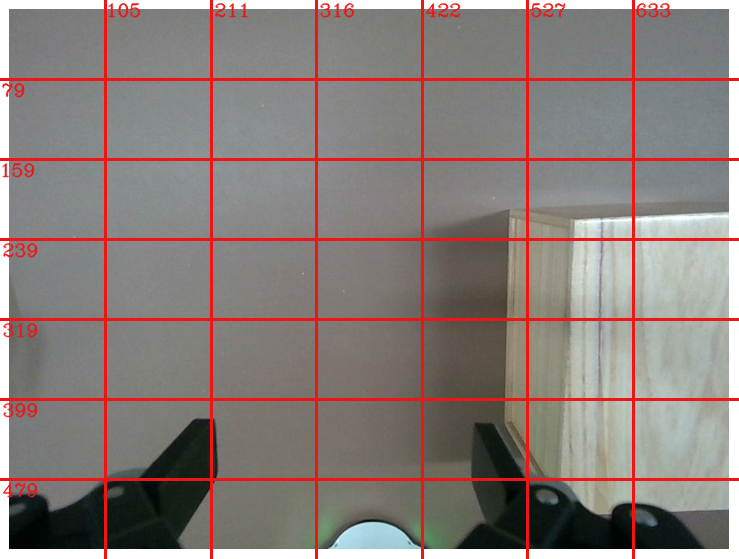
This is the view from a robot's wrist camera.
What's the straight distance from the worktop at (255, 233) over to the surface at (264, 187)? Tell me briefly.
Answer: Estimated: 2.7 inches.
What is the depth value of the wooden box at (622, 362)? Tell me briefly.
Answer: About 18.1 inches from the camera.
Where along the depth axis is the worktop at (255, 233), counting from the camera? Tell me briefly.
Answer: Close to 25.2 inches.
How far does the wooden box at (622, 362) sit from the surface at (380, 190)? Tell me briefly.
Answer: Around 14.8 inches, point to point.
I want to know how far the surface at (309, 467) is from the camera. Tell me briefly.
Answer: That's 28.3 inches.
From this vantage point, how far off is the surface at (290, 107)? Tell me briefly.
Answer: It's about 23.8 inches away.
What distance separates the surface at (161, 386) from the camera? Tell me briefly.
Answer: Its depth is about 27.1 inches.
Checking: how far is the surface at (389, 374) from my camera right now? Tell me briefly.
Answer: 27.0 inches.
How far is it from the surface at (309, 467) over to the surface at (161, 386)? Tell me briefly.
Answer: 10.7 inches
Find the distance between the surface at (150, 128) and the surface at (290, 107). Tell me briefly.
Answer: Estimated: 7.9 inches.
